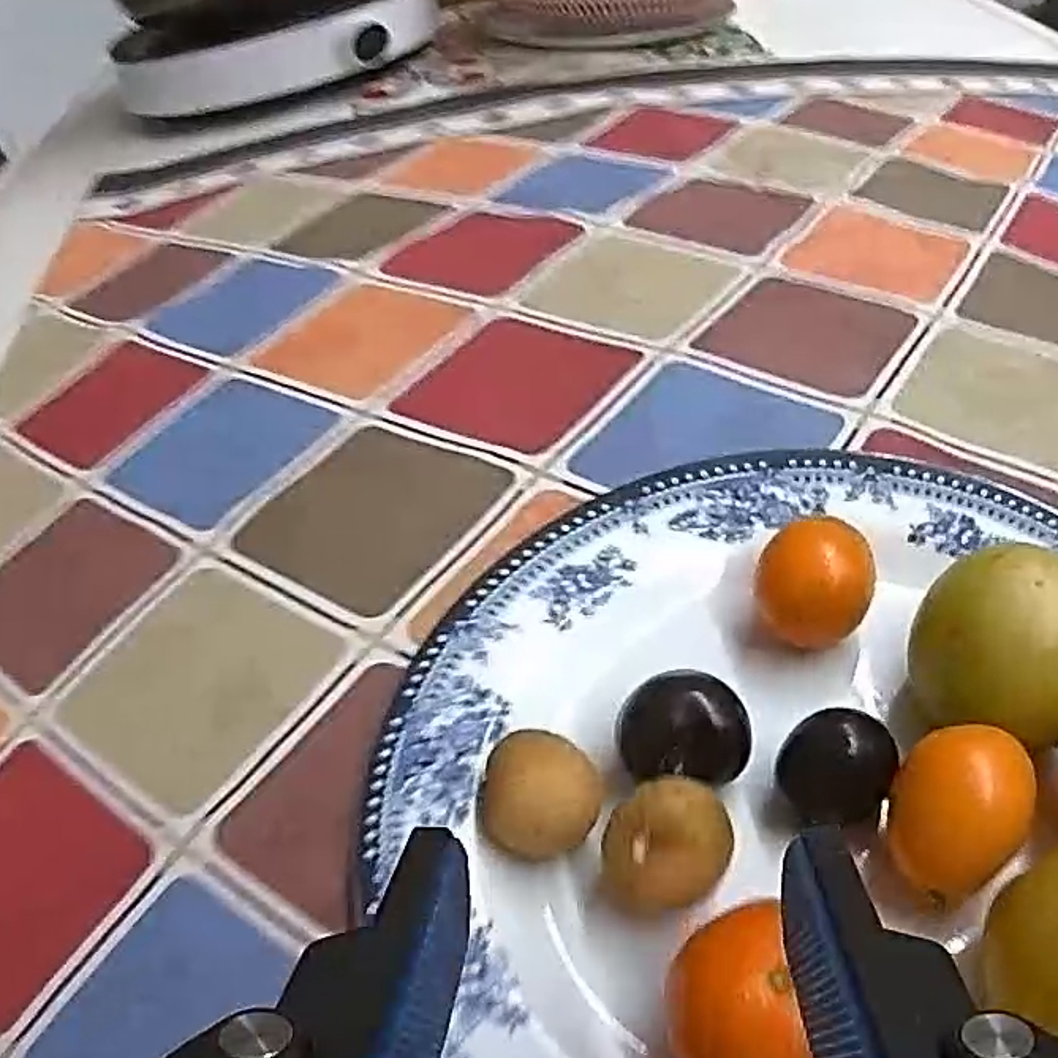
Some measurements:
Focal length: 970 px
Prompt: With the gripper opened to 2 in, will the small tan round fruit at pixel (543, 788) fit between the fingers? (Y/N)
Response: Y

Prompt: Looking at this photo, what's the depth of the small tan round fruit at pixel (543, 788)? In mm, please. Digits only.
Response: 196

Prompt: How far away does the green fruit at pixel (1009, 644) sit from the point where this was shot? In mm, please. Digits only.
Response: 196

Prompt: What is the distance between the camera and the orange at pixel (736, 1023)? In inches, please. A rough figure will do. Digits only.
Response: 6

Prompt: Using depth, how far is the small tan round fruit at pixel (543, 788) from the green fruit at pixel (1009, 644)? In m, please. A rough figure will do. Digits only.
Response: 0.10

